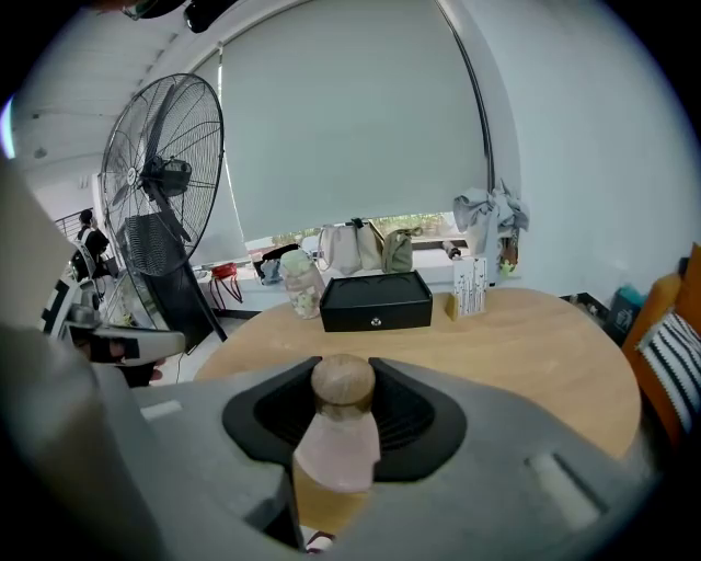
Operator: quick check: the spot at column 223, row 309 or the spot at column 266, row 329 closer to cam? Reply in plain English.
Robot: The spot at column 266, row 329 is in front.
Operator: quick check: the spot at column 226, row 342 or the spot at column 496, row 283 closer to cam? Reply in plain English.
Robot: The spot at column 226, row 342 is in front.
Operator: quick check: the spot at column 214, row 164 or the spot at column 367, row 174 closer to cam? Reply in plain English.
Robot: The spot at column 214, row 164 is in front.
Operator: What is the distance between the camera and the spot at column 402, row 137? Round it. Reply in plain English.
Robot: 0.73 m, roughly.
Operator: Taking depth into account, what's the distance between the spot at column 214, row 164 and the spot at column 496, row 283? Round it. Reply in plain English.
Robot: Just about 1.17 m.
Operator: dist the spot at column 266, row 329 to the spot at column 223, row 309? Round it. Reply in plain English.
Robot: Somewhere around 1.23 m.
